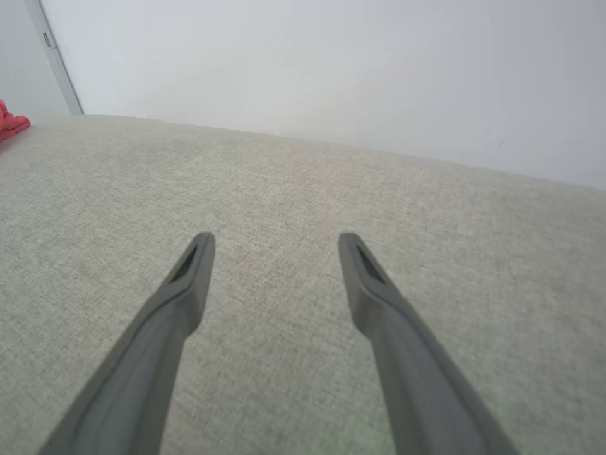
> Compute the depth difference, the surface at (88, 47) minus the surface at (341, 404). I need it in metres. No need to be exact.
0.54
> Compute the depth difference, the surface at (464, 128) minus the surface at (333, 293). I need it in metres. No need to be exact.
0.28
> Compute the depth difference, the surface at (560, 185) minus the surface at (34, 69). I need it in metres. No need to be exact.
-0.41
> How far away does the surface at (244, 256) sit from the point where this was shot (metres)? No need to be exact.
0.16
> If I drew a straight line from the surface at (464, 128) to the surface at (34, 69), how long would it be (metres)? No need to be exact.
0.93
